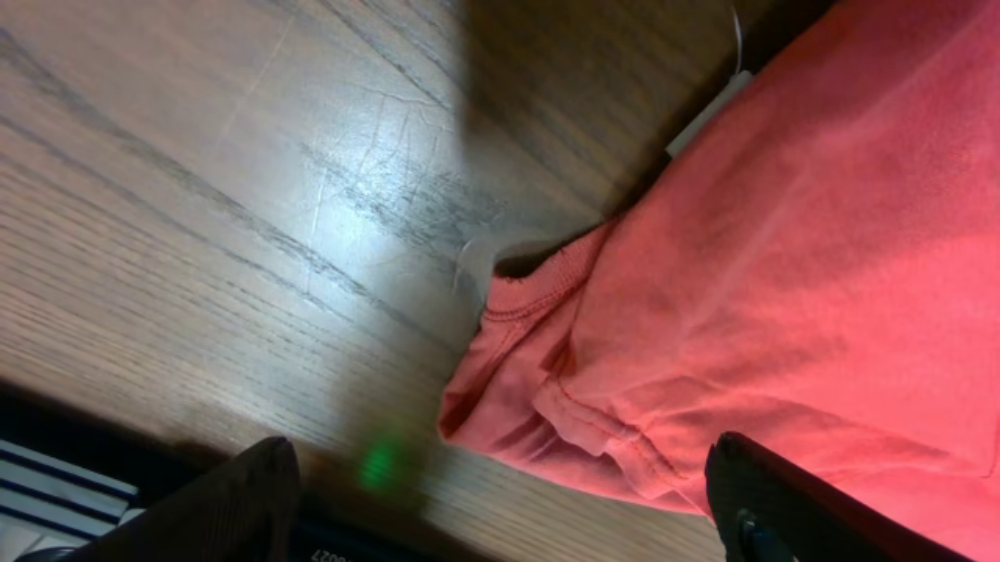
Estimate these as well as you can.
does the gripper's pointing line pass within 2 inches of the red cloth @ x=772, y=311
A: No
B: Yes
A

